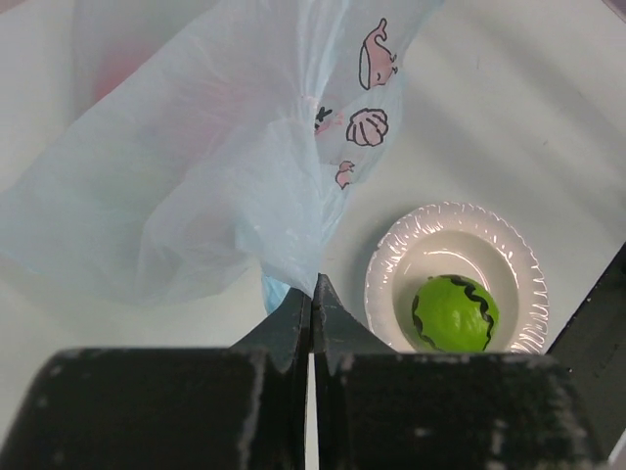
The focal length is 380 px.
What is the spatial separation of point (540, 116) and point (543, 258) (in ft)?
0.653

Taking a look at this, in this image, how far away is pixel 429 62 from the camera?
50.2 centimetres

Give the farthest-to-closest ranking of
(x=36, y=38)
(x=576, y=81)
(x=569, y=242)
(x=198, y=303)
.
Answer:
1. (x=576, y=81)
2. (x=569, y=242)
3. (x=36, y=38)
4. (x=198, y=303)

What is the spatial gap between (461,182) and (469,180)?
13 millimetres

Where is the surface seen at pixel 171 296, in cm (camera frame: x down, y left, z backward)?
(6.3, 14.6, -37.3)

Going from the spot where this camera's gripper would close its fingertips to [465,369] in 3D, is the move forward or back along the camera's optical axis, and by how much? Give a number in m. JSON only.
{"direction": "back", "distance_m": 0.117}

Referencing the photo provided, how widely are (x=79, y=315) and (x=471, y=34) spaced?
0.591 m

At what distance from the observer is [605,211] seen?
0.498 metres

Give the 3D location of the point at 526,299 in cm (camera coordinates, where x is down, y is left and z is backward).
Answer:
(7.4, -22.9, -41.4)

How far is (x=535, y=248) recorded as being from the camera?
46.4cm

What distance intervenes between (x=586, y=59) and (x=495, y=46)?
14.7 centimetres

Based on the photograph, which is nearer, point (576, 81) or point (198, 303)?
point (198, 303)

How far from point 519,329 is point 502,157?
0.218 metres

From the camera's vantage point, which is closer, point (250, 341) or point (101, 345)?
point (250, 341)

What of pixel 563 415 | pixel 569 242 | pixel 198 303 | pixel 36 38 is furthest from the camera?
pixel 569 242

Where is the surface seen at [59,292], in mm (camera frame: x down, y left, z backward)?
(58, 252, -362)

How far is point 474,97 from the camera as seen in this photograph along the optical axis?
0.502 meters

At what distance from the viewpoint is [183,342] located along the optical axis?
370mm

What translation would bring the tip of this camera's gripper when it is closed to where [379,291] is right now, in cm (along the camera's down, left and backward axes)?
(4.2, -6.3, -23.7)

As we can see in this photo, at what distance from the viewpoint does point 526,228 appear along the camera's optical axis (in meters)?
0.469

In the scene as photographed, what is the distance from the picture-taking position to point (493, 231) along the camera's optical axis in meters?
0.423

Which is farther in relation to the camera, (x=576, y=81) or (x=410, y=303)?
(x=576, y=81)

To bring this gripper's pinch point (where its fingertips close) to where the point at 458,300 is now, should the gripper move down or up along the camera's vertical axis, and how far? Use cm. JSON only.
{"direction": "down", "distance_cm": 4.4}

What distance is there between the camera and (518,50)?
21.05 inches

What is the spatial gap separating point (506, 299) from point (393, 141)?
22.4cm

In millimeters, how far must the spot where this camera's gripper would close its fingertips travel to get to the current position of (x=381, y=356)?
116

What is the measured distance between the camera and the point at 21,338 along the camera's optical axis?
13.72 inches
